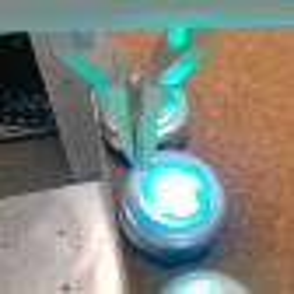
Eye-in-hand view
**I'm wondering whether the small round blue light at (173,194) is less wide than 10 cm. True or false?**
True

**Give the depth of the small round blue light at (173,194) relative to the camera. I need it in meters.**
0.219

